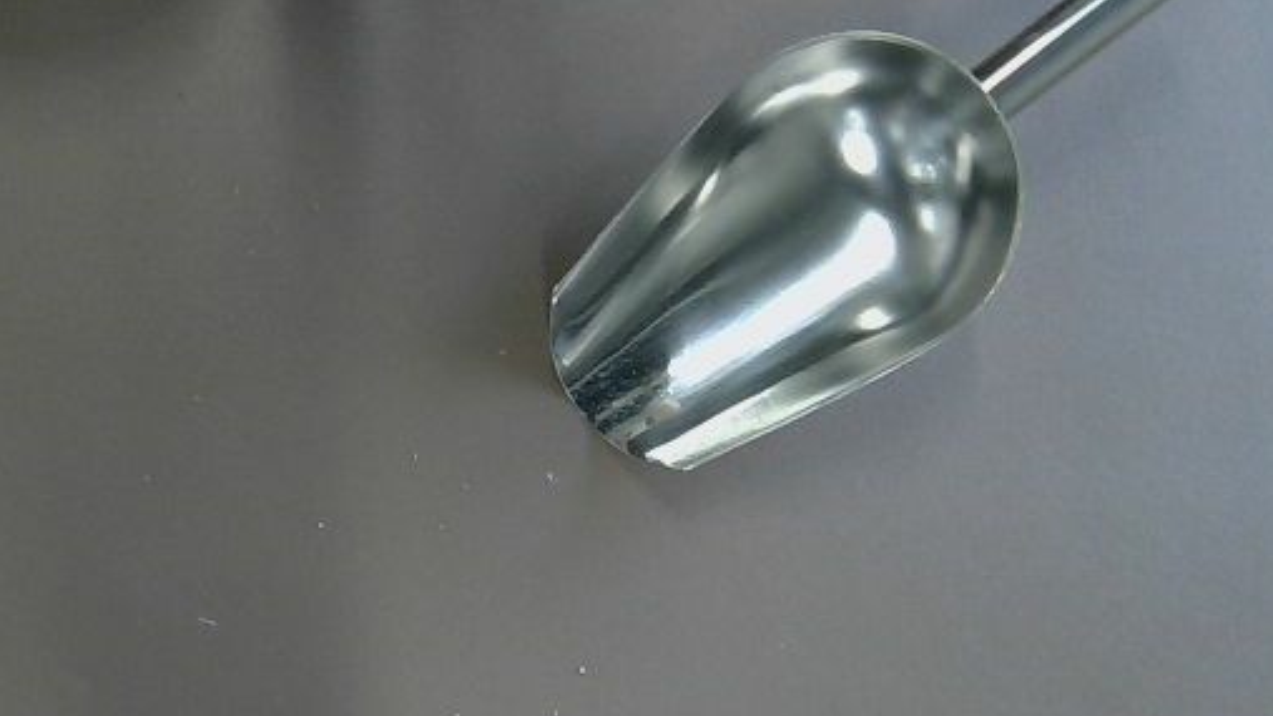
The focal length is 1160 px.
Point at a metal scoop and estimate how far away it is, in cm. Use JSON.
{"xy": [827, 224], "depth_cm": 35.7}
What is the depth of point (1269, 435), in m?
0.39
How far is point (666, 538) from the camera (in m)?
0.38
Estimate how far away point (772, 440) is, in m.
0.38
